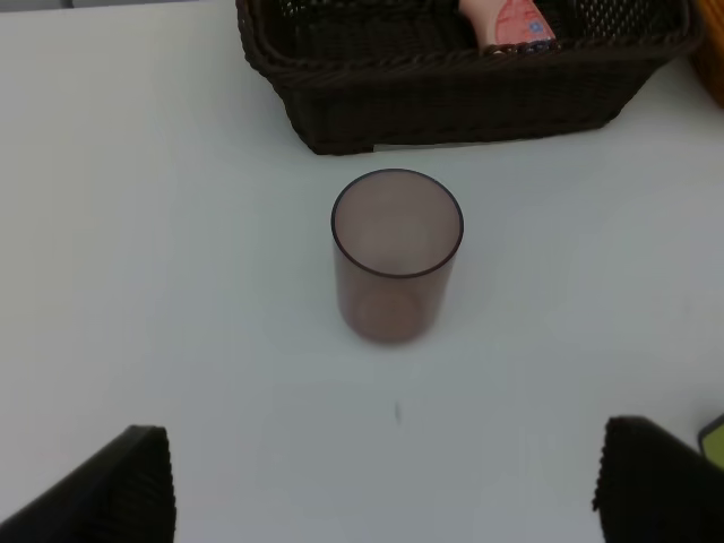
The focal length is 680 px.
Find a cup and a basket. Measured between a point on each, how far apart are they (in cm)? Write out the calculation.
Cup: pixel (396, 220), depth ~ 37.9 cm
Basket: pixel (368, 74), depth ~ 40.6 cm
Difference in the image plane ~ 8.9 cm
Depth difference = 40.6 - 37.9 = 2.7 cm
Total distance = sqrt(difference in the image plane**2 + depth difference**2) = sqrt(8.9**2 + 2.7**2) = 9.3 cm
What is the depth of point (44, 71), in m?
0.529
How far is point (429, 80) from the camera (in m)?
0.432
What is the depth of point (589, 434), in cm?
39.7
